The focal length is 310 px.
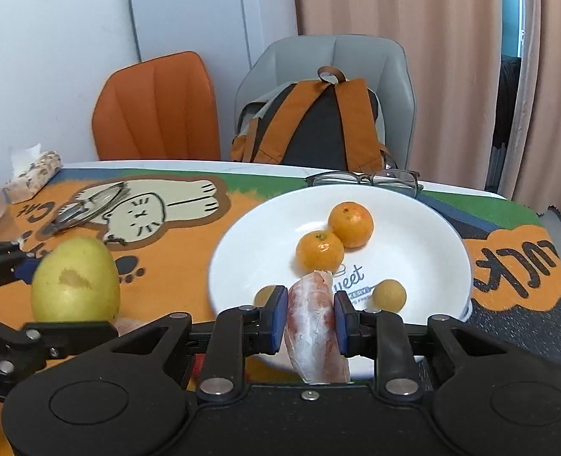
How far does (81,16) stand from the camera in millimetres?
745

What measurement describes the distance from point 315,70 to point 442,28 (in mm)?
759

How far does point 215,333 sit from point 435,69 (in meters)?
1.425

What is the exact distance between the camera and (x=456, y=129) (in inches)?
48.38

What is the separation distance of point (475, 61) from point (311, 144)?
1003 millimetres

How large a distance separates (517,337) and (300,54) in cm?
78.8

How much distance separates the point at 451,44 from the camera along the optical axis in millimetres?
1013

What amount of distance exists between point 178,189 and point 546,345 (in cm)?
47.5

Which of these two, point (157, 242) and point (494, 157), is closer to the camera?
point (157, 242)

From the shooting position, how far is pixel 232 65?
96.8 centimetres

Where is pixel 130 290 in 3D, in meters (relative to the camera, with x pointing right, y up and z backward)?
(-0.153, -0.064, -0.291)

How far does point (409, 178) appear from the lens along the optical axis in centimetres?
35.6

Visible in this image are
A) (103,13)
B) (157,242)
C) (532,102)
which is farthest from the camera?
(532,102)

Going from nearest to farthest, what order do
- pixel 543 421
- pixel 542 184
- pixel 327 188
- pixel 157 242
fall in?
1. pixel 543 421
2. pixel 327 188
3. pixel 157 242
4. pixel 542 184

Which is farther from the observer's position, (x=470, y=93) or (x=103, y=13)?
(x=470, y=93)

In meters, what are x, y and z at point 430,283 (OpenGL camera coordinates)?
(0.119, -0.045, -0.230)

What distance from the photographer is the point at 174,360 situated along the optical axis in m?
0.074

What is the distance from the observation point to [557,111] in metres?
0.941

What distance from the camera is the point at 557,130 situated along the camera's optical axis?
39.09 inches

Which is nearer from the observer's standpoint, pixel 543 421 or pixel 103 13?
pixel 543 421

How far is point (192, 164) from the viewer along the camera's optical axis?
504 millimetres

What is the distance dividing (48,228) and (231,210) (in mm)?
327

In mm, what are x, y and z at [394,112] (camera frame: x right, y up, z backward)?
(240, 247, -612)
